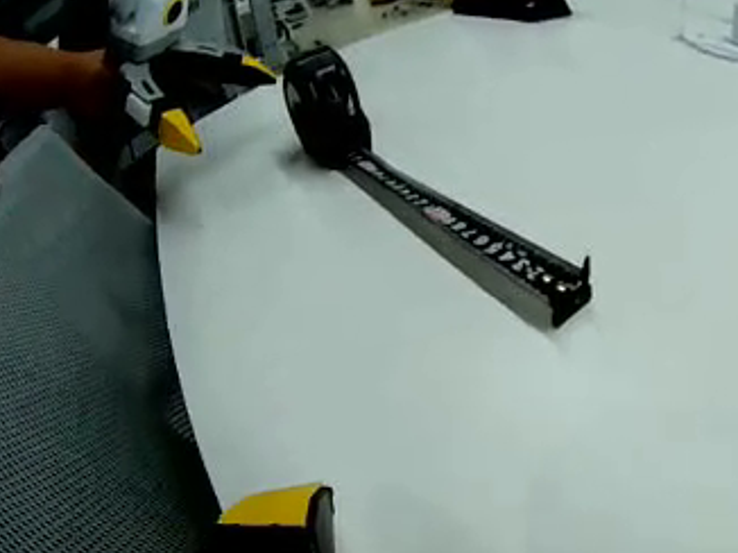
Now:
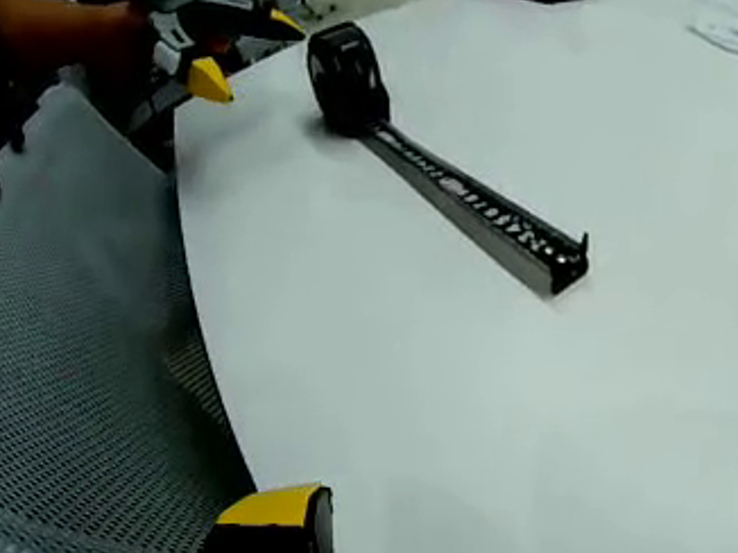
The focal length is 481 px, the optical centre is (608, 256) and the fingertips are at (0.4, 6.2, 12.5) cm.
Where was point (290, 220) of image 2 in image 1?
[269, 256]
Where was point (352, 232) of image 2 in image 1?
[333, 267]
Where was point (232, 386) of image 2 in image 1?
[208, 428]
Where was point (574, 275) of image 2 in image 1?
[577, 304]
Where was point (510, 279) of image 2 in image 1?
[506, 312]
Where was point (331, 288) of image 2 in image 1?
[312, 327]
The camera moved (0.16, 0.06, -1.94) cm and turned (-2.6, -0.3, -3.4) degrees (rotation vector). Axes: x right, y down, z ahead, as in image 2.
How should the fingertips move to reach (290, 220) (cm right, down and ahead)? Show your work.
In image 1: (269, 256)
Lens distortion: too large to triangulate
Estimated depth ≈ 25.4 cm
Right of the camera ≈ -19.9 cm
Down from the camera ≈ -2.3 cm
Offset = (right, down, depth) − fingertips = (-19.9, -2.3, 25.4) − (0.4, 6.2, 12.5) = (-20.3, -8.5, 12.9) cm
Between the fingers? no
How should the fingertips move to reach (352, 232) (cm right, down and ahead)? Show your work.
In image 1: (333, 267)
Lens distortion: too large to triangulate
Estimated depth ≈ 25.0 cm
Right of the camera ≈ -14.8 cm
Down from the camera ≈ -1.4 cm
Offset = (right, down, depth) − fingertips = (-14.8, -1.4, 25.0) − (0.4, 6.2, 12.5) = (-15.2, -7.6, 12.5) cm
Between the fingers? no
